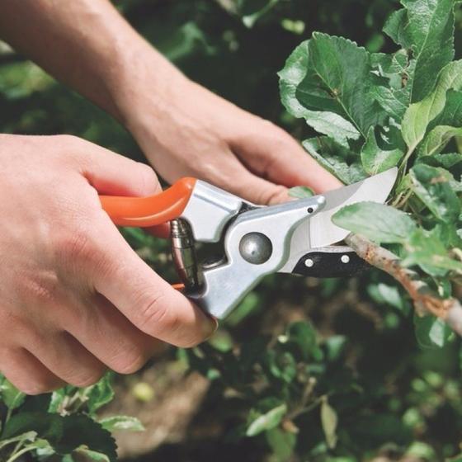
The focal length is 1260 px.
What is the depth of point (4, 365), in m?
0.733
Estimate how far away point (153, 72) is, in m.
0.879
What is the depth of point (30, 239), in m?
0.677
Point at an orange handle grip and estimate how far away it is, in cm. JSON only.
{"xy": [149, 205], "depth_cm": 69.5}
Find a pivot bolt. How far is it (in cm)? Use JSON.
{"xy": [256, 248], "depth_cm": 69.5}
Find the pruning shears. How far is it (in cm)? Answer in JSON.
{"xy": [248, 235], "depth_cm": 69.5}
